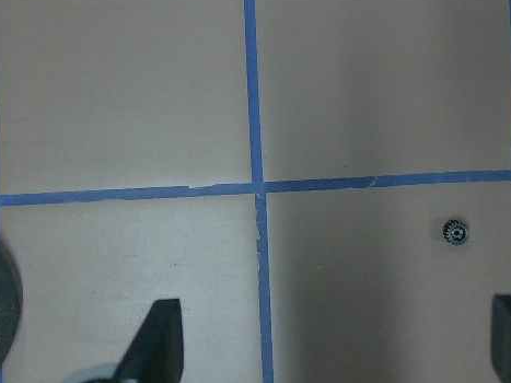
How far must the fingertips go to be at the toothed gear seen at 455,232 in millimetres? Leave out the unit.
330
